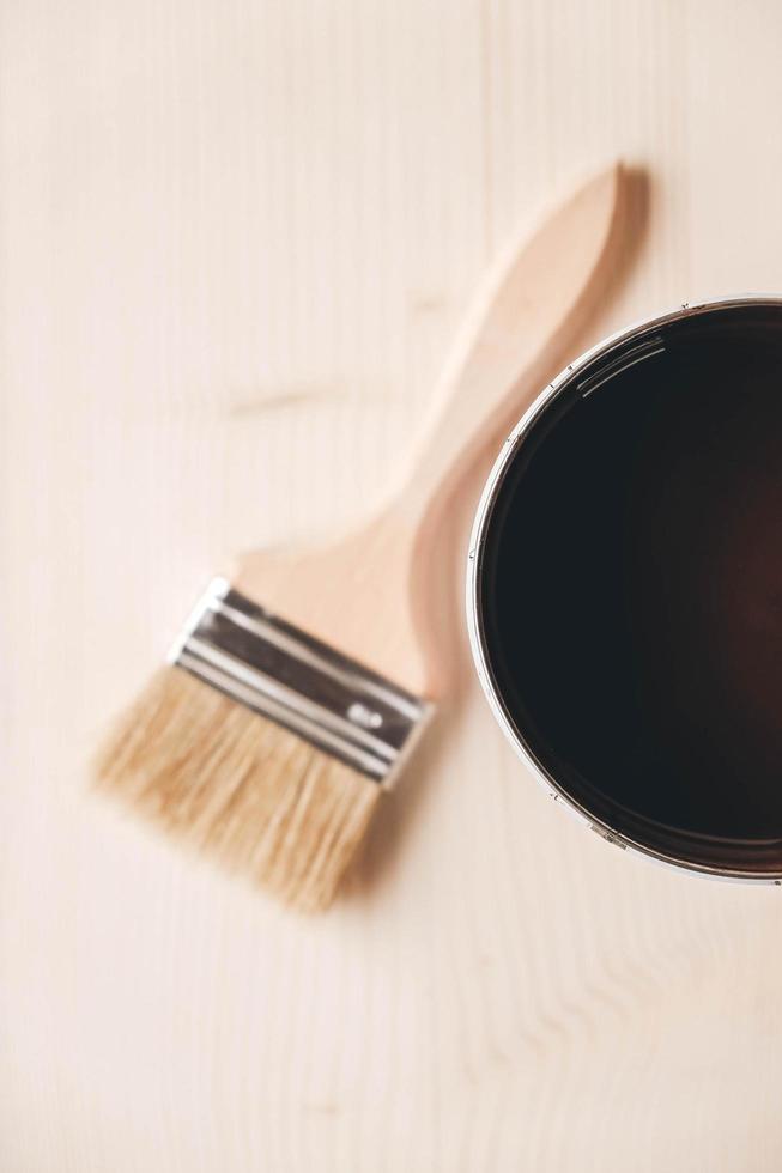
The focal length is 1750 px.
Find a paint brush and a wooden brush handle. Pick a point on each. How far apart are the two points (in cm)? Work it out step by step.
Paint brush: pixel (343, 614), depth ~ 47.2 cm
Wooden brush handle: pixel (455, 429), depth ~ 46.8 cm
Difference across the image ~ 5.8 cm
Depth difference = 47.2 - 46.8 = 0.4 cm
Total distance = sqrt(difference across the image**2 + depth difference**2) = sqrt(5.8**2 + 0.4**2) = 5.8 cm
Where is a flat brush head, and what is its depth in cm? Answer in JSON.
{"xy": [262, 747], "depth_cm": 47.1}
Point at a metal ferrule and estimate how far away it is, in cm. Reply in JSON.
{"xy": [301, 684], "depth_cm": 47.0}
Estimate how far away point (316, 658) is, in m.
0.471
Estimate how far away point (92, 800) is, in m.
0.486
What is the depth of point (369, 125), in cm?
48.0
